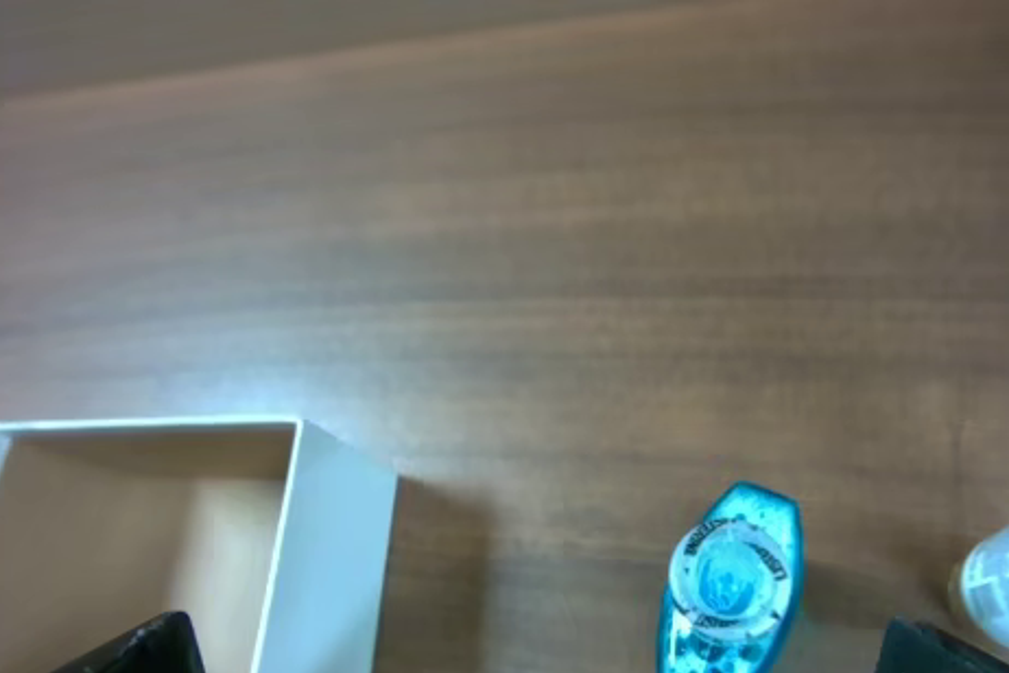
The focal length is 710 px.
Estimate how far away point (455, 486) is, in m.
0.399
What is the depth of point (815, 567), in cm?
34.1
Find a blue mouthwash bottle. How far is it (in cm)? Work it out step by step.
Location: (734, 560)
Endpoints: (669, 578), (789, 624)
Apparent size = sqrt((789 - 669)^2 + (624 - 578)^2) = 129 px
Physical size: about 3.2 cm
Distance = focal length * physical size / apparent size = 710 * 3.2 / 129 = 17.6 cm
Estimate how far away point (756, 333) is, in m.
0.392
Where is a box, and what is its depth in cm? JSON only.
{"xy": [217, 516], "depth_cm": 42.6}
